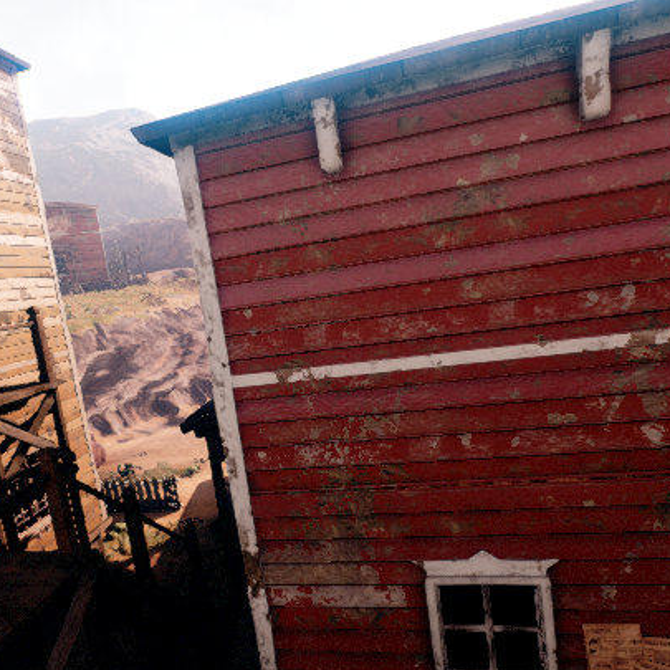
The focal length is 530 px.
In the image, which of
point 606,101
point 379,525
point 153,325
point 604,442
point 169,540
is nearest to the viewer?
point 606,101

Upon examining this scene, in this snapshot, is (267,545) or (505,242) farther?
(267,545)

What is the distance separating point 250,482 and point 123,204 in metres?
72.6

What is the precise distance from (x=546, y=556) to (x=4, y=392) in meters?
7.08

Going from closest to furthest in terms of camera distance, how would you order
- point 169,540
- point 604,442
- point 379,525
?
point 604,442, point 379,525, point 169,540

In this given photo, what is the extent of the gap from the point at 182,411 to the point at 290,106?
76.7 feet

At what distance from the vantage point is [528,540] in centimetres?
435

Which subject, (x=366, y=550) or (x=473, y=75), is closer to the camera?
(x=473, y=75)

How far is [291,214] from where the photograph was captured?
166 inches

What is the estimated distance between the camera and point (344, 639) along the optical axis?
464 cm

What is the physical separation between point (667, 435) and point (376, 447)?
2.07m

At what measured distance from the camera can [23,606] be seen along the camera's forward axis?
13.8ft

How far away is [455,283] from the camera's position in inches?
164

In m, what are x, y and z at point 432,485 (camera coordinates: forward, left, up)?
(4.38, -0.77, -1.23)

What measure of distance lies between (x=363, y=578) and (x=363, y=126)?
3.68 m

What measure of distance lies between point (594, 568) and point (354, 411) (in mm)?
2182

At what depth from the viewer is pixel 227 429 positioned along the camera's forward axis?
14.8ft

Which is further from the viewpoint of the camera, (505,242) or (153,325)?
(153,325)

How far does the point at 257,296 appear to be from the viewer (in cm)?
435

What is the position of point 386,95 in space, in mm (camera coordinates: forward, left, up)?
(4022, -349, 1742)

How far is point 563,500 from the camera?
4259 mm

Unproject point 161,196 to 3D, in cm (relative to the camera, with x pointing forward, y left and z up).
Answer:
(7020, 2374, 1880)

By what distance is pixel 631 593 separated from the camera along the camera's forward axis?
4304 mm
